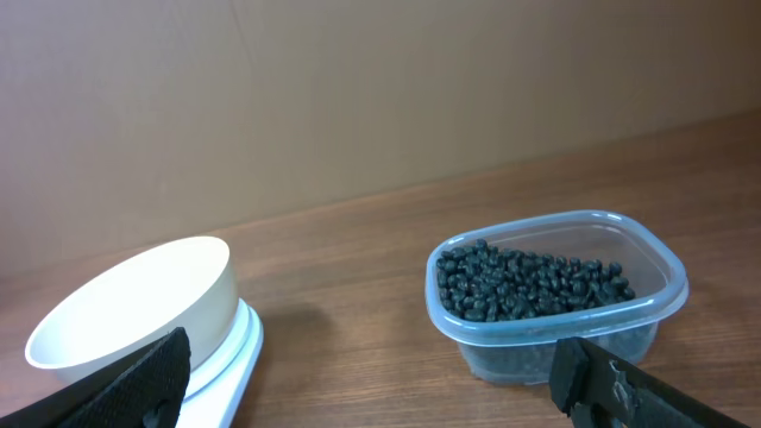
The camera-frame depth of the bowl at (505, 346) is 23 cm.
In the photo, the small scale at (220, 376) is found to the left of the gripper.
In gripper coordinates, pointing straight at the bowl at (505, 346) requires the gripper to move down.
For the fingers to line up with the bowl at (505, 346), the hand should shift 8 cm to the right.
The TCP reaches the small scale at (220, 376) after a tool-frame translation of 13 cm to the left, 19 cm down and 17 cm forward.
